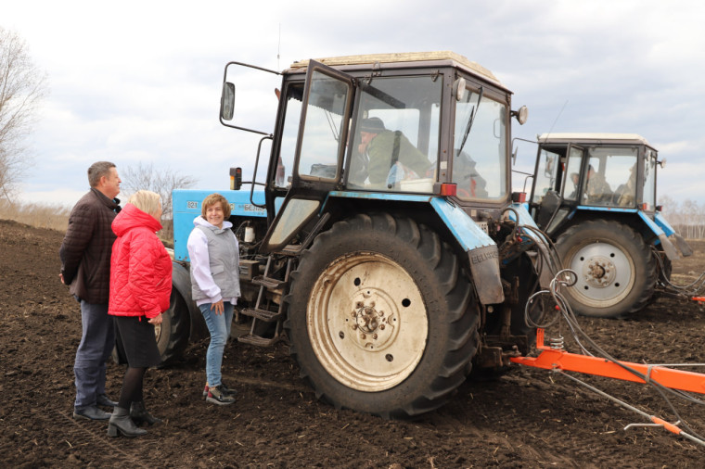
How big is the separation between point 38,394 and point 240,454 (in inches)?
74.4

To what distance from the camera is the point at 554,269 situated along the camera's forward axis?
4.52 metres

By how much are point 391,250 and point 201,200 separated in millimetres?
2712

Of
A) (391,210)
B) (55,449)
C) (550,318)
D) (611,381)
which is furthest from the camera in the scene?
(550,318)

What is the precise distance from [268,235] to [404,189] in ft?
3.63

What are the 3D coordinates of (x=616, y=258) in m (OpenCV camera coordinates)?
(3.72, 0.33, 8.16)

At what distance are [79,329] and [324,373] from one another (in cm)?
348

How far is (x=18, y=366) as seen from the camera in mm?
4770

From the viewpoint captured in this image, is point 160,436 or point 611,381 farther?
point 611,381

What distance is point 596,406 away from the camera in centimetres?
428

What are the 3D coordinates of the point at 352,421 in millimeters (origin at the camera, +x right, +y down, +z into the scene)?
(-3, 1186, 3670)

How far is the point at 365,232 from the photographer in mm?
3770

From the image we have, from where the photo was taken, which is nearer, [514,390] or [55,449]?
[55,449]

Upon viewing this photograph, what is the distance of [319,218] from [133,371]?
1.60 metres

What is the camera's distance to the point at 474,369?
15.4ft

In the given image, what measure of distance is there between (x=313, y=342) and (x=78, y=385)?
5.12 feet

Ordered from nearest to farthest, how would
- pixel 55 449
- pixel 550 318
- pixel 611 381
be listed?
pixel 55 449 → pixel 611 381 → pixel 550 318

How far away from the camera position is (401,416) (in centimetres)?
364

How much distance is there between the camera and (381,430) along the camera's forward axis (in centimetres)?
353

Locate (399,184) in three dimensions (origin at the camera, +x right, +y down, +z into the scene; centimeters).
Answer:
(31, -33, 389)

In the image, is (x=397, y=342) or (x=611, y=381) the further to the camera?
(x=611, y=381)

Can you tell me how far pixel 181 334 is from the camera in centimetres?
475

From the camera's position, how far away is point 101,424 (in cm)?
370
